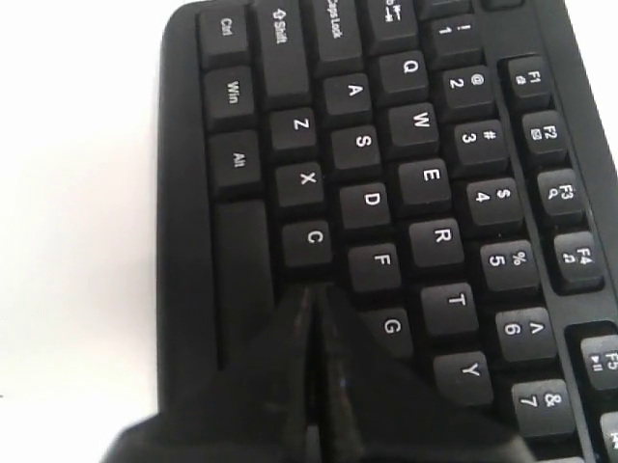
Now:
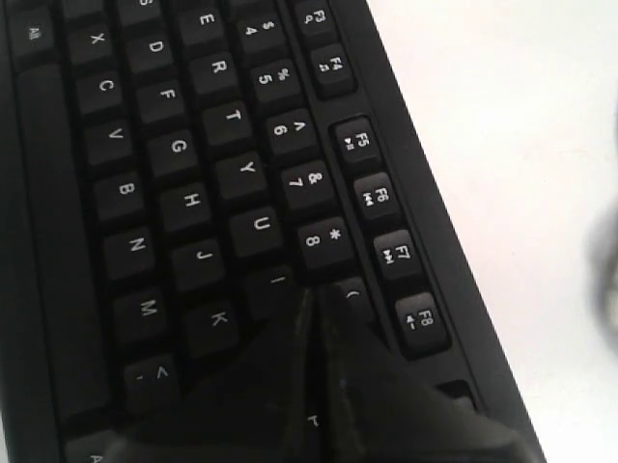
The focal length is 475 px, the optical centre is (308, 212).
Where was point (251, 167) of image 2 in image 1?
[475, 369]
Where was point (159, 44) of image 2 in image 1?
[376, 197]
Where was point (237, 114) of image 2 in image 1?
[461, 298]
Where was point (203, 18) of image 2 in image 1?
[427, 173]
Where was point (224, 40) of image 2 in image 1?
[449, 203]
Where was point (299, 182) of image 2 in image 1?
[533, 401]
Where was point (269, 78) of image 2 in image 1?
[502, 260]
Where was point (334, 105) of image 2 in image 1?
[575, 304]
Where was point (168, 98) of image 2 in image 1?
[382, 265]
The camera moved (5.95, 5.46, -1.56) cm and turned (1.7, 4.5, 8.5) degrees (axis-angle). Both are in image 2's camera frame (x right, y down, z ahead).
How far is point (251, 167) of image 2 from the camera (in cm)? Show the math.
Match in image 1: (475, 369)
Lens distortion: small
Without the rotation = (475, 369) rotated by (-1.7, -4.5, -8.5) degrees = (457, 357)
Shift in x = 457 - 251 = 206 px
Pixels from centre = 457 - 308 = 149 px
Depth = (focal length * move right - pixels from centre * move ahead) / shift = (475 * 5.95 - 149 * (-1.56)) / 206 = (2826.25 - (-232.44)) / 206 = 3058.69 / 206 = 14.8 cm
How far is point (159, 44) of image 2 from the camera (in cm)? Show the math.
Match in image 1: (376, 197)
Lens distortion: small
Without the rotation = (376, 197) rotated by (-1.7, -4.5, -8.5) degrees = (336, 204)
Shift in x = 336 - 159 = 177 px
Pixels from centre = 336 - 308 = 28 px
Depth = (focal length * move right - pixels from centre * move ahead) / shift = (475 * 5.95 - 28 * (-1.56)) / 177 = (2826.25 - (-43.68)) / 177 = 2869.93 / 177 = 16.2 cm
